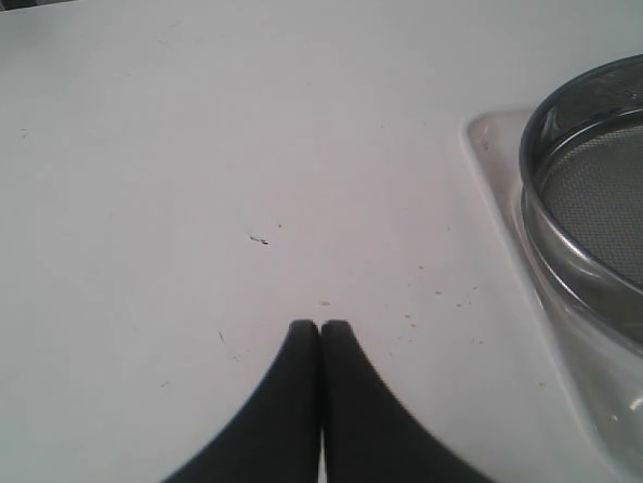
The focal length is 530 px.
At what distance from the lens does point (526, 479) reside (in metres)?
0.214

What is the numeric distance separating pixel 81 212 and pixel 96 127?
0.353 feet

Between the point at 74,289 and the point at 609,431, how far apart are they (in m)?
0.275

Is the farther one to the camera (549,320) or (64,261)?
(64,261)

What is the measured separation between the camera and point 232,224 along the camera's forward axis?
0.331 metres

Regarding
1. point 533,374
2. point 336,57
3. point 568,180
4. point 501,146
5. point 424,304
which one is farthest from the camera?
point 336,57

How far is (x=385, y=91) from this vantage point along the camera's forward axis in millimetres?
421

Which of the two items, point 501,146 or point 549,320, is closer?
point 549,320

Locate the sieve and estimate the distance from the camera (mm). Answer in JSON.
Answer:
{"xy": [604, 198], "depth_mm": 308}

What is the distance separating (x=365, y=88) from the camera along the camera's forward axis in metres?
0.427

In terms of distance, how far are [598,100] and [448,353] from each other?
18.8cm

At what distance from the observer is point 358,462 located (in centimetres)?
6.8

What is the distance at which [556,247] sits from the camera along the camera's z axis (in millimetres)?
251

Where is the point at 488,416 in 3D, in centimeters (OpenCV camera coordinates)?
(7.1, 7.4, 23.2)

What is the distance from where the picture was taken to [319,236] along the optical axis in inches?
12.42

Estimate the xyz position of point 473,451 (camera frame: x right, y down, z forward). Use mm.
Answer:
(61, 85, 223)

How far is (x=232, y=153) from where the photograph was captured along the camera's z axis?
0.384 m

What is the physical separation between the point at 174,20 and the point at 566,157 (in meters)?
0.433
